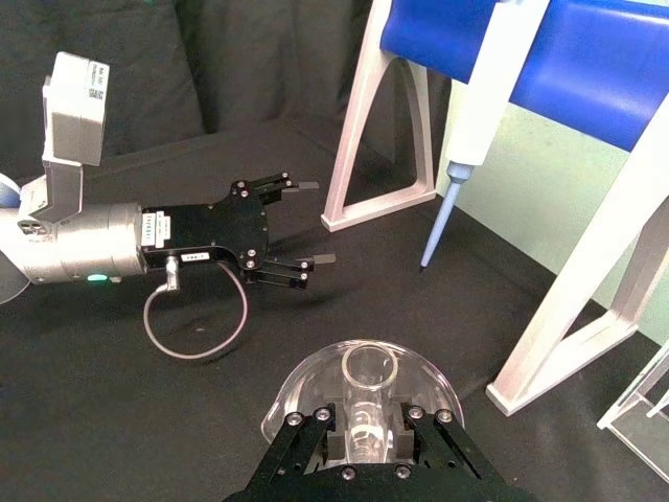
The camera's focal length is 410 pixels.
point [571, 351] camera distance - 0.36 meters
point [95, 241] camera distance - 0.29 meters
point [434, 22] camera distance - 0.34 meters
